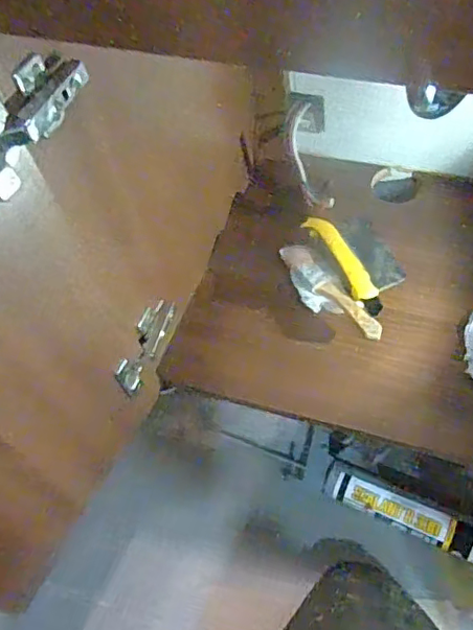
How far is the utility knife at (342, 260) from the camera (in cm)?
72.5
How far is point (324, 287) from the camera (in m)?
0.704
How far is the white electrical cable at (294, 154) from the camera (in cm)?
85.1
